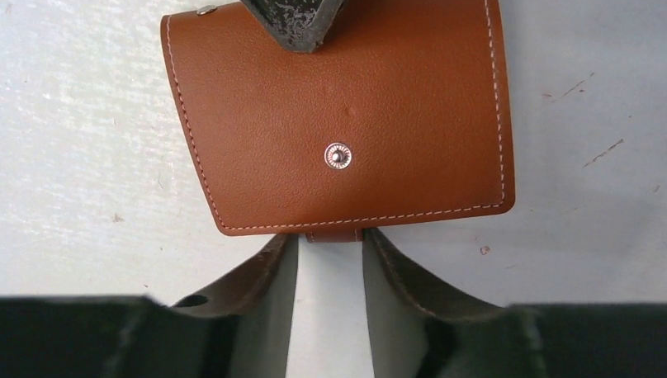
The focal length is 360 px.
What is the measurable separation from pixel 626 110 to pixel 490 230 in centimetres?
6.5

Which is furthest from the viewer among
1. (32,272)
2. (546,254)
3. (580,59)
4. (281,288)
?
(32,272)

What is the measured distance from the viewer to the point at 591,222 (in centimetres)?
14.4

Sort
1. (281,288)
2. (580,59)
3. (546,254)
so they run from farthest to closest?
1. (546,254)
2. (580,59)
3. (281,288)

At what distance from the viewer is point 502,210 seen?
0.369 feet

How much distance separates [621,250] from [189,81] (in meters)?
0.181

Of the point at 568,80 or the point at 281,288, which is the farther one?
the point at 568,80

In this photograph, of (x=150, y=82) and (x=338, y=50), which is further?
(x=150, y=82)

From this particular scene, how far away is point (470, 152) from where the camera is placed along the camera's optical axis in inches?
4.26

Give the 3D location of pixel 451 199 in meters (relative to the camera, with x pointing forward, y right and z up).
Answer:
(0.113, 0.038, -0.003)

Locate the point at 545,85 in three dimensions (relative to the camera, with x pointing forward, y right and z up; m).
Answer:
(0.126, 0.075, 0.037)

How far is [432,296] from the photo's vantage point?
0.248 ft

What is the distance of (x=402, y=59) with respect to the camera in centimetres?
10.5

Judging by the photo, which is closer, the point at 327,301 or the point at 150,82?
the point at 150,82

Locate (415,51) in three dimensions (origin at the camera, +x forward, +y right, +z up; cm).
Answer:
(10.4, 2.4, 4.0)

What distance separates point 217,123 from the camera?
11.8 centimetres

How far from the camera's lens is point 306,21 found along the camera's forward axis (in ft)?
0.302

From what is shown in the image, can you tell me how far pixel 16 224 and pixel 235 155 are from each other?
0.125 meters

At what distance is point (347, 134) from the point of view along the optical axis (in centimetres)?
11.2

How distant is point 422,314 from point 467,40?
0.080m

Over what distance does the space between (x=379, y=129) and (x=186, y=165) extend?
0.084m

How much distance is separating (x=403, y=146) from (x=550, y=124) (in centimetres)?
6.3

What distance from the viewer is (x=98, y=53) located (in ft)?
0.435
